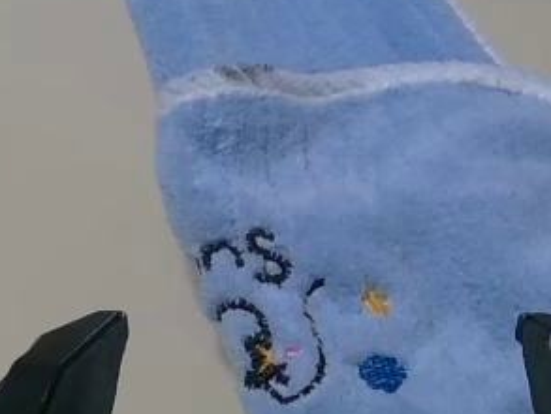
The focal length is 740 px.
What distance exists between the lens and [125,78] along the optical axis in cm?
24.4

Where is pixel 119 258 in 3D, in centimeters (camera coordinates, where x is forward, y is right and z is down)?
(19.7, -4.2, 1.4)

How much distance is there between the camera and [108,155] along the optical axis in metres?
0.221

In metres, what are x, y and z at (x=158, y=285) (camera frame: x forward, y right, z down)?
(0.192, -0.030, 0.021)

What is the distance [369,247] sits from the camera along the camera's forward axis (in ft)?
0.537

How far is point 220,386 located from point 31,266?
0.062 metres

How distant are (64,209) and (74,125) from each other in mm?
34

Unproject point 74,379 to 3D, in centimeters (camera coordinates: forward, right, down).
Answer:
(9.7, -2.7, 2.3)

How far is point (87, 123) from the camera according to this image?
0.230 meters

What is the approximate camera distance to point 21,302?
0.611ft

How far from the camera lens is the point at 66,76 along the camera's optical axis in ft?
0.799

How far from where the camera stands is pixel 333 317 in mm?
159

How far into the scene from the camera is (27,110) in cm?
23.2

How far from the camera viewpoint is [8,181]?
0.697ft
